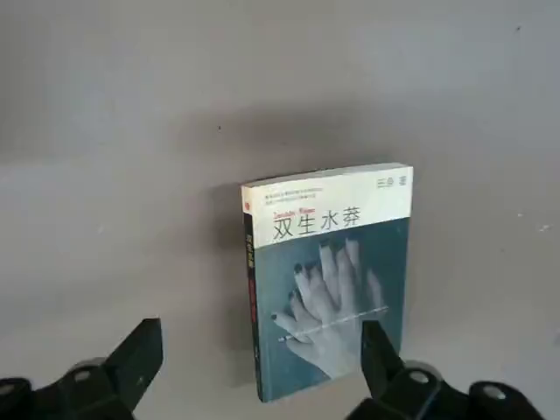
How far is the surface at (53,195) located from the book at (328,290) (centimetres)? 24.6 cm
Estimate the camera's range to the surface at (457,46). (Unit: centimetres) 31.1 cm
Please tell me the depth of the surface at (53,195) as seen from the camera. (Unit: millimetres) 266 mm
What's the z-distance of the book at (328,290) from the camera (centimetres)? 31.9 cm
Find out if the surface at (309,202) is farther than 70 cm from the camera No
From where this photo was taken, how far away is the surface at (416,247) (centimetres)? 36.3 cm
